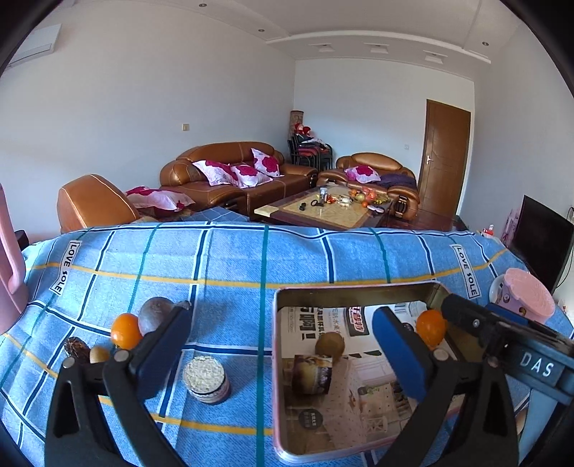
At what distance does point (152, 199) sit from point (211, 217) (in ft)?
1.30

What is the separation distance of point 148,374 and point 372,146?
4.20 m

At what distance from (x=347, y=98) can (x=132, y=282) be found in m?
4.36

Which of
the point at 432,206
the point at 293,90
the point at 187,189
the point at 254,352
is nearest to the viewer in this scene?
the point at 254,352

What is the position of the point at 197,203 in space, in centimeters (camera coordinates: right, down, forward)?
(-68.1, -35.0, 169.8)

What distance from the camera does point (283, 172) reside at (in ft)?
10.15

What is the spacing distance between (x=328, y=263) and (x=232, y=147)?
9.117 feet

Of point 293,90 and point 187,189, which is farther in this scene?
point 293,90

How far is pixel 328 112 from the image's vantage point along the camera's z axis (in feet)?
11.63

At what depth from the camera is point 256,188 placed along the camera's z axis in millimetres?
2225

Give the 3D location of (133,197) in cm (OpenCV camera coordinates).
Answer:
(-87.5, -29.0, 107.4)

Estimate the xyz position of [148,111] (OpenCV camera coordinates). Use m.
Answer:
(-1.383, -1.406, 1.668)

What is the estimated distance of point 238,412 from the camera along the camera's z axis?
0.13m

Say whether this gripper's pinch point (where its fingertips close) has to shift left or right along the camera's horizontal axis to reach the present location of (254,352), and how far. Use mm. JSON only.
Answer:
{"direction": "left", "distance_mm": 24}

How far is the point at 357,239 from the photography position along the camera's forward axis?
0.908ft

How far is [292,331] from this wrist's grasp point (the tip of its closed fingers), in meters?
0.09

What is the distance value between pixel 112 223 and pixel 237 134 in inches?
103.28

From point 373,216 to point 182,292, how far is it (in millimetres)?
1527

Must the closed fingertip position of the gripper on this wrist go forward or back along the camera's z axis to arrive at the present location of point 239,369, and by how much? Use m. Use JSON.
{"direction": "forward", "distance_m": 0.037}

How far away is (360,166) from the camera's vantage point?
10.266ft

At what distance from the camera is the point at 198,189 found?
1834 millimetres

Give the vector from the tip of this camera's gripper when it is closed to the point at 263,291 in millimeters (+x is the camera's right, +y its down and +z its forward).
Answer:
(-19, 16, 107)

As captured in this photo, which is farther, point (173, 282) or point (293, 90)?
point (293, 90)

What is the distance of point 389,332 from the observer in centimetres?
8.9

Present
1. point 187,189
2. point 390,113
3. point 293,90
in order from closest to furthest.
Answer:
point 187,189
point 390,113
point 293,90

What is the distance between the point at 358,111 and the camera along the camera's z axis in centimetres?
328.5

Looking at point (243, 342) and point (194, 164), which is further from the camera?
point (194, 164)
